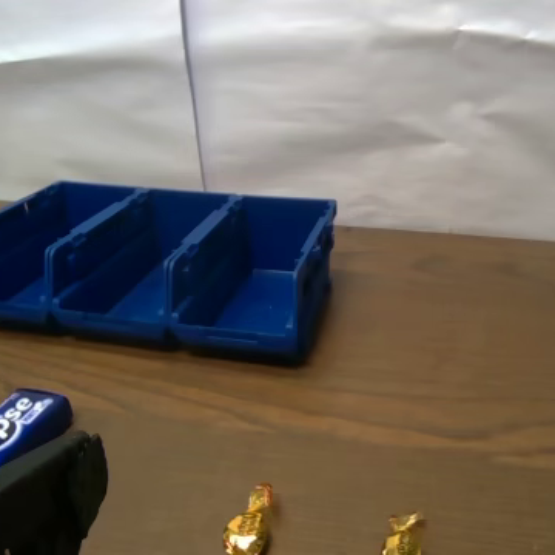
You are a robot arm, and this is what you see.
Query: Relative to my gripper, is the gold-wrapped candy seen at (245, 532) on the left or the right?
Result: left
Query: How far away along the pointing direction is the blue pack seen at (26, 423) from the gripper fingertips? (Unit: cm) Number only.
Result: 14.5
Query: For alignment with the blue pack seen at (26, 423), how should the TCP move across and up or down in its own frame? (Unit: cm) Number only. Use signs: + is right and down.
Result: [-19.1, 14.1]
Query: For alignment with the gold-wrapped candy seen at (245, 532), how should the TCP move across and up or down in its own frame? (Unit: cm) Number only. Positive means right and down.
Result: [-5.3, 16.4]
